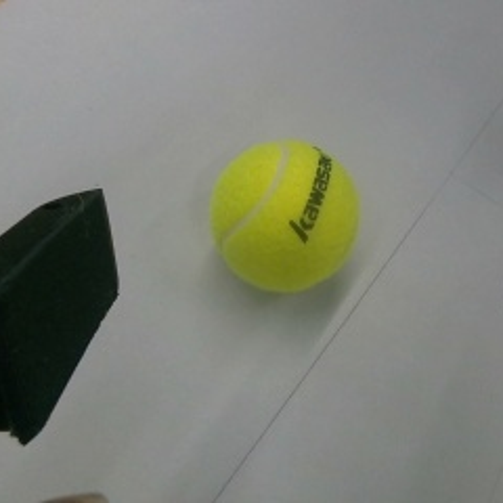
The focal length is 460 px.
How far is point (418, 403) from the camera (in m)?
0.21
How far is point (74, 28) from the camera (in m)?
0.30
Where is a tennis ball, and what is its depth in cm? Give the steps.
Pixel: (286, 198)
Opposite edges: (283, 141), (283, 290)
Apparent span = 290 - 141 = 149 px
True span ≈ 6.2 cm
Depth = focal length × true span / apparent span = 460 × 6.2 / 149 = 19.1 cm
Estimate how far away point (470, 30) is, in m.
0.35
